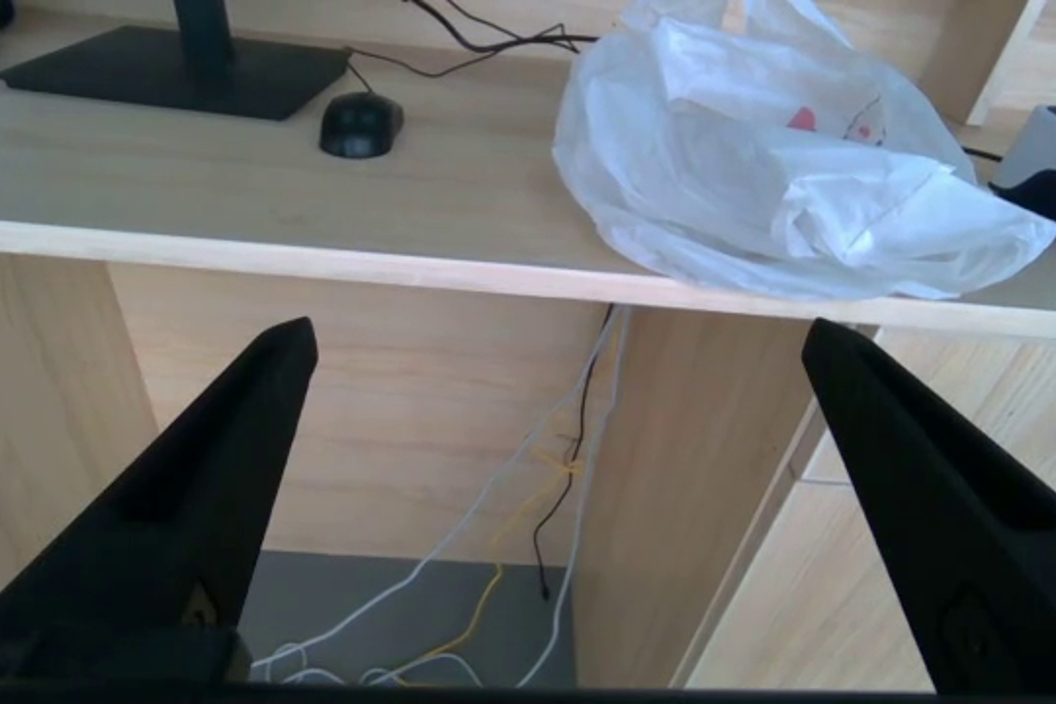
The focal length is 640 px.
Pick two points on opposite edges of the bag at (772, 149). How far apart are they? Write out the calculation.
Real size ≈ 23.2 cm
Edge pixels: (554, 149), (959, 149)
Apparent size = 959 - 554 = 405 px
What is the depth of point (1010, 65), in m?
0.63
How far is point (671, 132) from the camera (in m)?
0.31
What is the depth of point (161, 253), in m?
0.32
